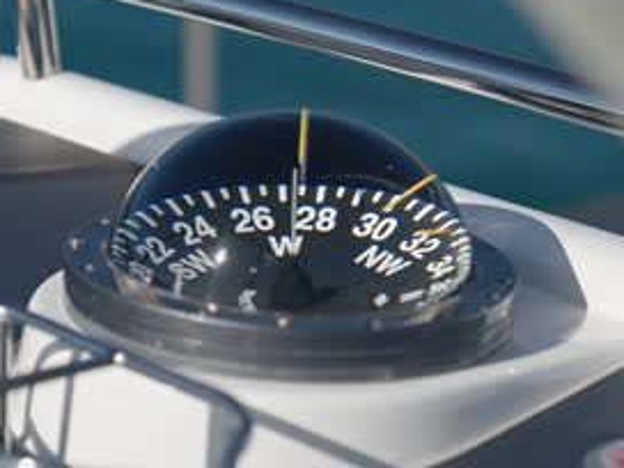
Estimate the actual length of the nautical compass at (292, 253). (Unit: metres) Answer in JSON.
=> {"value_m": 0.18}
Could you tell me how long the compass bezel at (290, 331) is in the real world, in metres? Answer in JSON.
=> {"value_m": 0.18}
